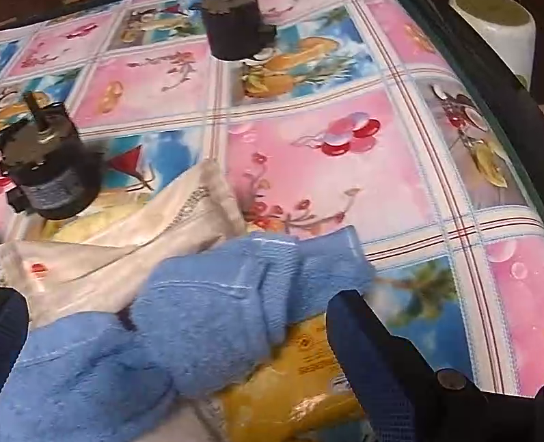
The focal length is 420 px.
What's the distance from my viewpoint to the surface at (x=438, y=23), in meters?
0.379

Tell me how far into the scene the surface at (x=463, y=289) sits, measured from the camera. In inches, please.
8.0

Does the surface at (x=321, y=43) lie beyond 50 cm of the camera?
no

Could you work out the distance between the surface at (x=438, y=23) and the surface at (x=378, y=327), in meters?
0.389

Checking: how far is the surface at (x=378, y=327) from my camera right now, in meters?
0.098

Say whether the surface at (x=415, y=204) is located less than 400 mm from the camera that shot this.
yes

